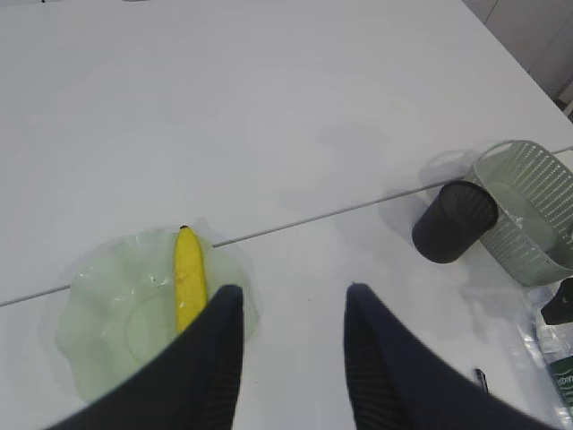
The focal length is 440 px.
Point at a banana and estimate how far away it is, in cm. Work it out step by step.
Position in the image: (188, 277)
Opposite edges: (175, 279), (205, 278)
Apparent size = √((205 − 175)² + (279 − 278)²) = 30 px
Real size ≈ 3.7 cm
Depth = focal length × real size / apparent size = 440 × 3.7 / 30 = 54.3 cm
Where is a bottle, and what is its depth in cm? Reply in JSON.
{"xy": [559, 358], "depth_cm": 60.5}
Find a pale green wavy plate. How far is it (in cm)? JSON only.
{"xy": [98, 331], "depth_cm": 52.3}
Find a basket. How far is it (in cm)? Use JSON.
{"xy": [528, 216], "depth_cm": 73.6}
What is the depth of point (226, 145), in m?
0.73
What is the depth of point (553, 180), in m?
0.70
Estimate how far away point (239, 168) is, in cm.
70.9
